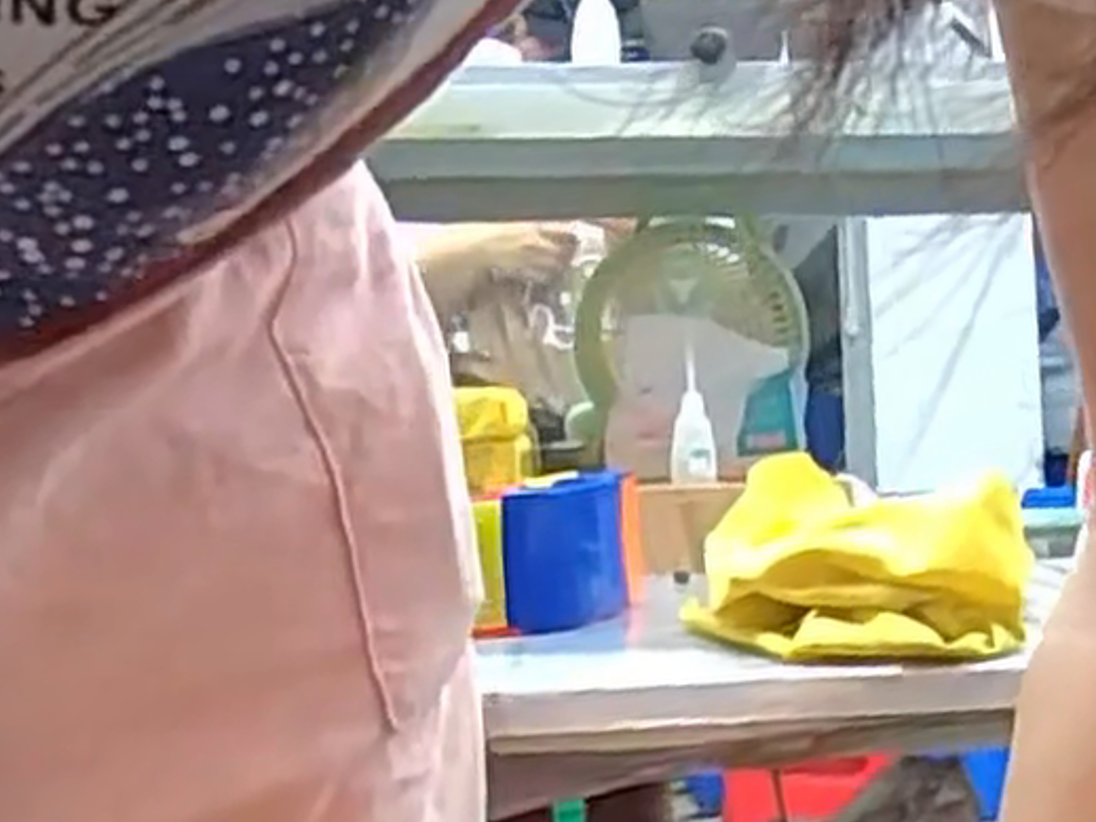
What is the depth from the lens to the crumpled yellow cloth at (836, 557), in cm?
66.7
